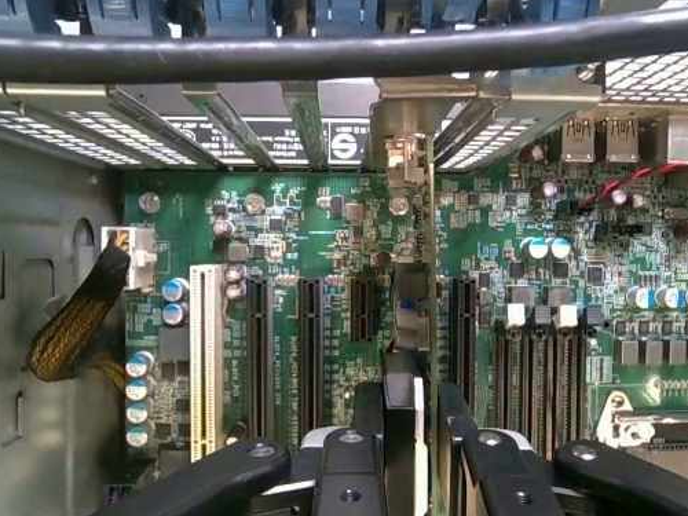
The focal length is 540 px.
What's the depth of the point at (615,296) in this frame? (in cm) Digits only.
22.2
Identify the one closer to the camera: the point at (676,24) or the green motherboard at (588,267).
point at (676,24)
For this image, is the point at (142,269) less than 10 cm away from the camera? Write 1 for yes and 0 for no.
0
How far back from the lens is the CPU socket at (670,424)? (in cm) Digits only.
22.2
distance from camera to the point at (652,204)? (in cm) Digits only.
22.2
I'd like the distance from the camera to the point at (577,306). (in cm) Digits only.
22.2
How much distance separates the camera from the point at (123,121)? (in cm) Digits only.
13.6
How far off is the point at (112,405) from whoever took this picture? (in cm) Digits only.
22.3
